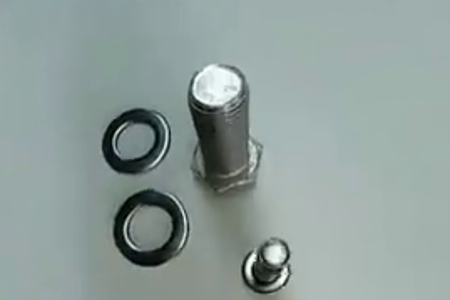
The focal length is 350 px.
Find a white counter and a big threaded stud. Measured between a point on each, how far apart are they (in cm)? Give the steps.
White counter: pixel (445, 94), depth ≈ 18.5 cm
Big threaded stud: pixel (219, 124), depth ≈ 11.1 cm
Offset across the image ≈ 13.2 cm
Depth offset = 18.5 - 11.1 = 7.4 cm
Distance = √(offset across the image² + depth offset²) = √(13.2² + 7.4²) = 15.1 cm
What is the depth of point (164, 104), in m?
0.179
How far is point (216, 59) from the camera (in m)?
0.188
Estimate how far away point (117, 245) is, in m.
0.155
